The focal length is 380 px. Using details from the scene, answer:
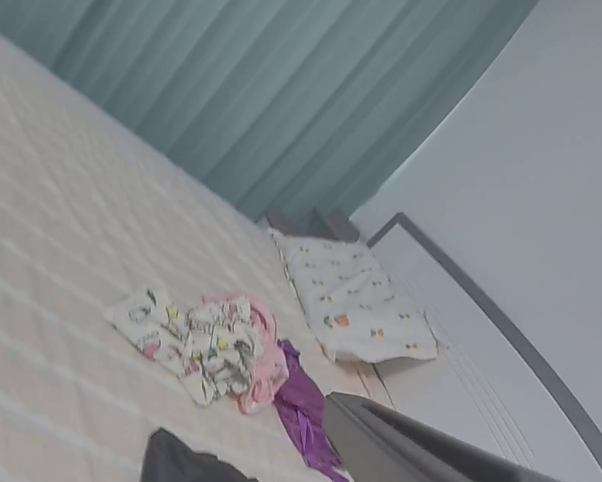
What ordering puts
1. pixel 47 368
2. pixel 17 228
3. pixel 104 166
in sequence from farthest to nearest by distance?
pixel 104 166 > pixel 17 228 > pixel 47 368

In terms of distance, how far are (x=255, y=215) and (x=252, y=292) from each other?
996mm

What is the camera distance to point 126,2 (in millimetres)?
1339

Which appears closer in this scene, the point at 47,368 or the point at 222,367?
the point at 47,368

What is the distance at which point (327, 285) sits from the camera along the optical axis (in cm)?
136.5

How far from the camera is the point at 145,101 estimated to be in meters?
1.561

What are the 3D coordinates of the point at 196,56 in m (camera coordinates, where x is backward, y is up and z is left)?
(-1.536, 0.818, 0.416)

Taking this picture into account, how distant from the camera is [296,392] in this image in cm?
73.4

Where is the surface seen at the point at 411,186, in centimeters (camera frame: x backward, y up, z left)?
(-186.4, 24.3, -52.5)

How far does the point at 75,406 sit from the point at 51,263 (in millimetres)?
244

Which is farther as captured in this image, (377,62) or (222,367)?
(377,62)

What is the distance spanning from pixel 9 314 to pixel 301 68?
1625 millimetres

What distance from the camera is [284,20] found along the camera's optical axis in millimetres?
1566

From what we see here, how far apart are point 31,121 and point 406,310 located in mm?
1259

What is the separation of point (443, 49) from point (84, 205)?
72.39 inches

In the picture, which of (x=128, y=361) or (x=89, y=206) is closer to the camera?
(x=128, y=361)

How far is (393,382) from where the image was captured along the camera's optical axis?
4.160ft

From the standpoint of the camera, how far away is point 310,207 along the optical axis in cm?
207.2

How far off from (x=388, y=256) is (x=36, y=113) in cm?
140.1

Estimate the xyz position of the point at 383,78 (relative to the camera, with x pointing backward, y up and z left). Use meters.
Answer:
(-1.813, 0.754, -0.428)

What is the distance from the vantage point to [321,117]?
6.001 ft

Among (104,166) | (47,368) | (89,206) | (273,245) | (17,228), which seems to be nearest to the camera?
(47,368)

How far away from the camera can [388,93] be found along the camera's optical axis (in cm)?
185.7
